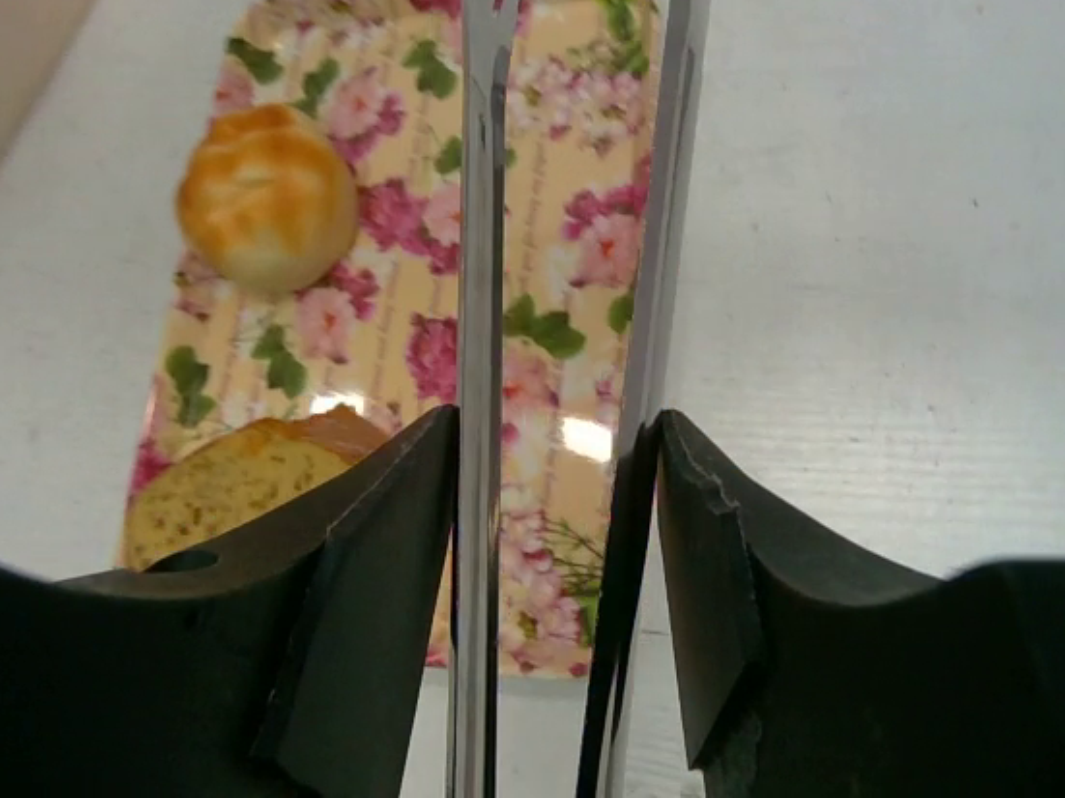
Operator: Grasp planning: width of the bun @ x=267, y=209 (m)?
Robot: 0.072 m
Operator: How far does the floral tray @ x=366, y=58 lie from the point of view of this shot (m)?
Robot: 0.362 m
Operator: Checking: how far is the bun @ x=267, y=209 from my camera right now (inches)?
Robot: 11.7 in
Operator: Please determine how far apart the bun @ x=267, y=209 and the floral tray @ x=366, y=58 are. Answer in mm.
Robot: 108 mm
